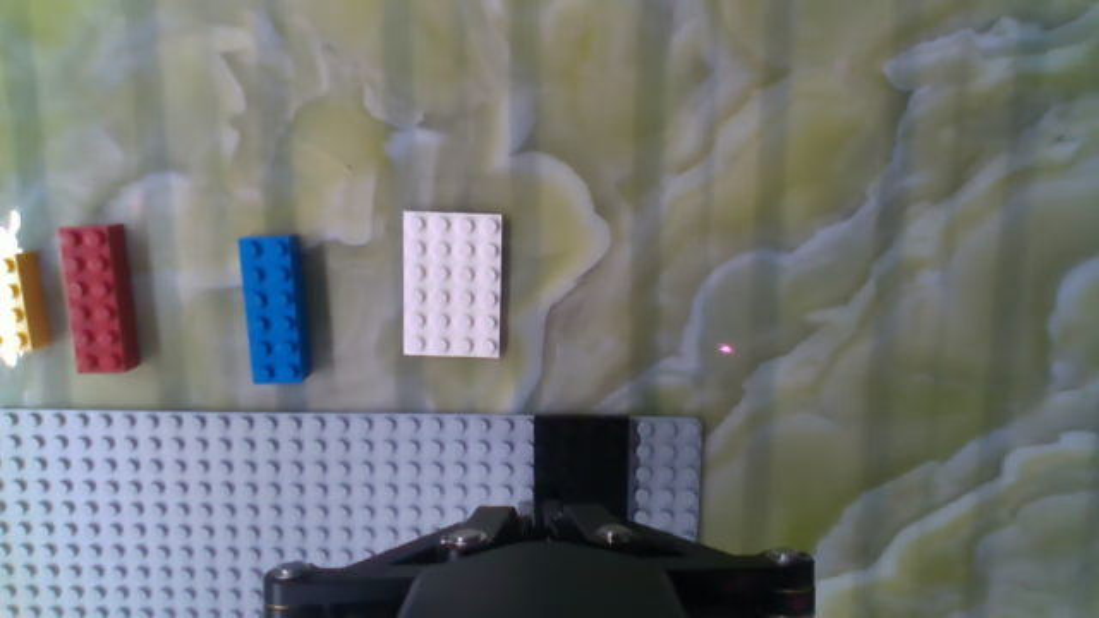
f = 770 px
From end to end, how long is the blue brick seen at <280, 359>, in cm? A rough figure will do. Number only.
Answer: 5
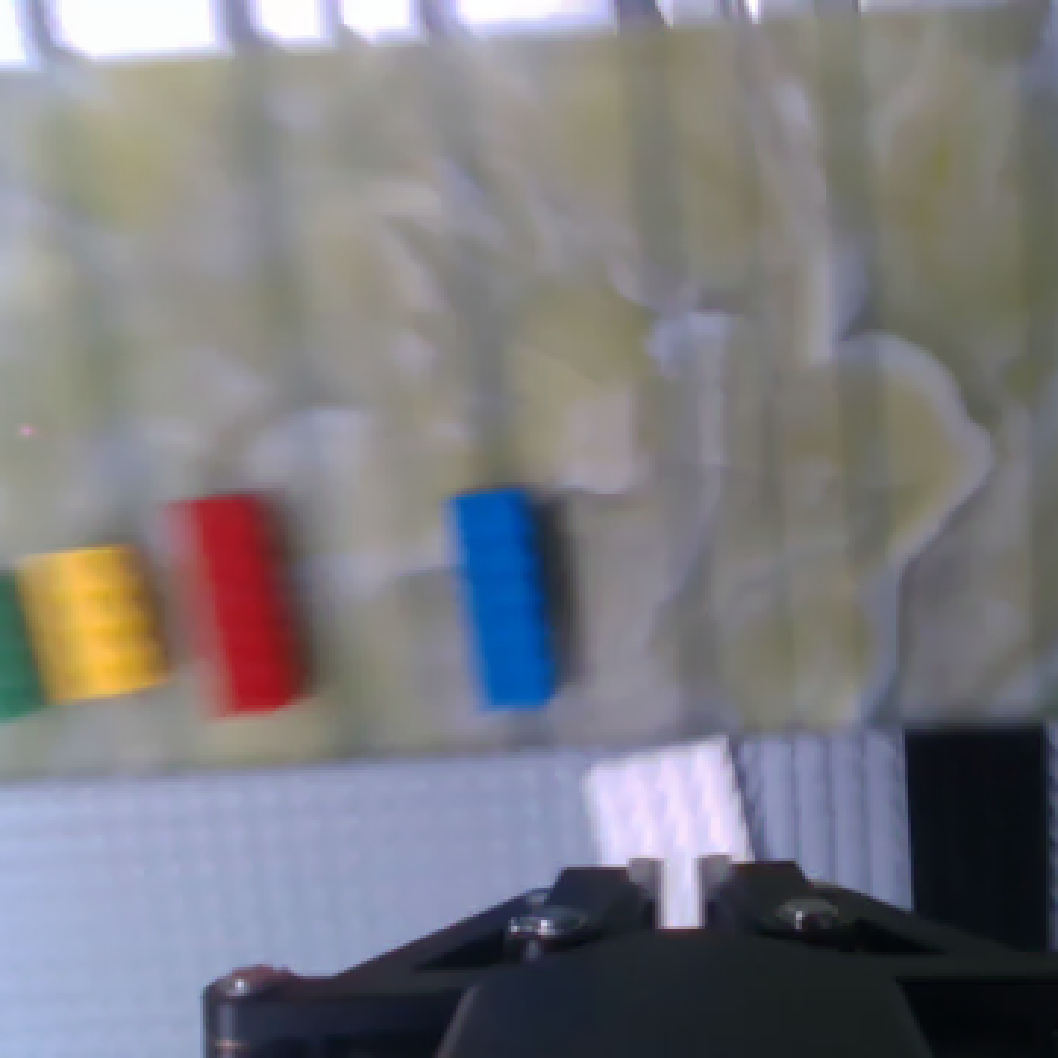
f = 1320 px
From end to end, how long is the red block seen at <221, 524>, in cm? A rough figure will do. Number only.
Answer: 5
